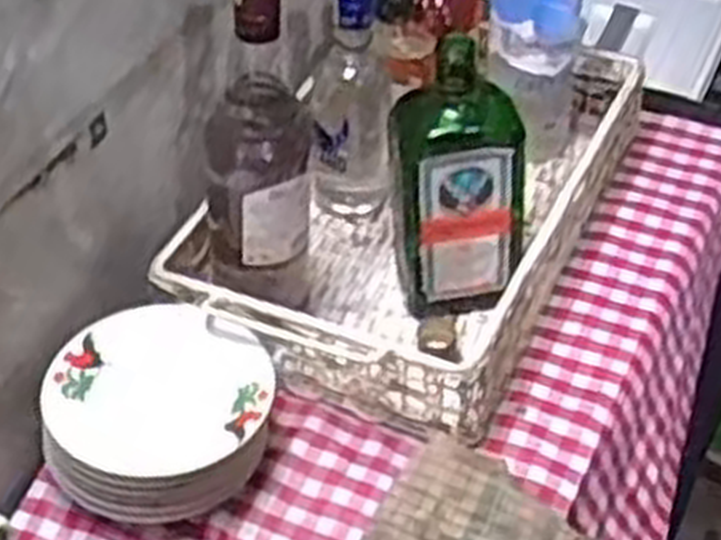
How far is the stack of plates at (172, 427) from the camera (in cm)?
84.7
